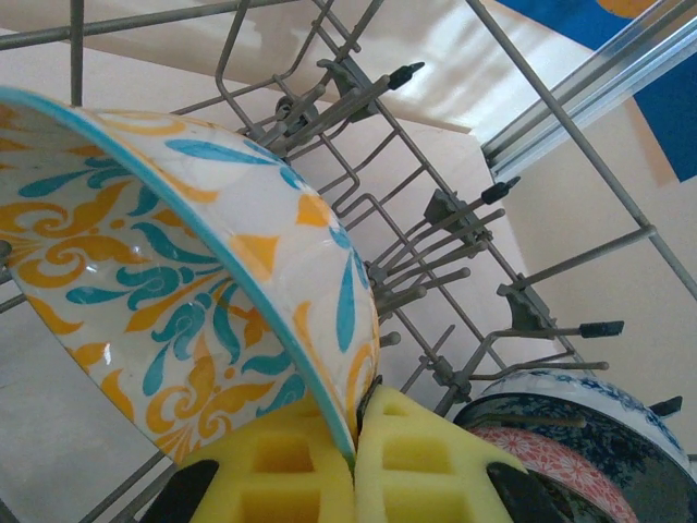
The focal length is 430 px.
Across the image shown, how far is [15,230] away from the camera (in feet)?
0.386

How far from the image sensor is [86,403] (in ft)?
0.653

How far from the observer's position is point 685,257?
36.9cm

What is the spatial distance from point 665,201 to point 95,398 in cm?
46.2

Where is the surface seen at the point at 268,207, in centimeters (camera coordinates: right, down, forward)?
(-1.3, -0.9, 7.3)

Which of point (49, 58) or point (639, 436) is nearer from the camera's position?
point (639, 436)

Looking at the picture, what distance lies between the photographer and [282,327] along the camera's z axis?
6.1 centimetres

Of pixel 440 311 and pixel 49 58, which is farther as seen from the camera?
pixel 440 311

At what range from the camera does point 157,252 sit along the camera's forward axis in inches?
5.50

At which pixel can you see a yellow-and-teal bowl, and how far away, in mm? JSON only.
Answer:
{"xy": [185, 272], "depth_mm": 146}

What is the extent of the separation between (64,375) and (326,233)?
18.3 centimetres

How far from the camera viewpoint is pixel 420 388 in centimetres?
27.4

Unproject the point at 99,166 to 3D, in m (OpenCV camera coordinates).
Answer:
(-0.063, -0.024, 0.109)

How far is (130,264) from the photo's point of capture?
0.454 feet

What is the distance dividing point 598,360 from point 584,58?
295 mm

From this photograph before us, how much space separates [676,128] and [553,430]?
329 mm

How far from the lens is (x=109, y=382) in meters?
0.140

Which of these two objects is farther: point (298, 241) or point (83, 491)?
point (83, 491)
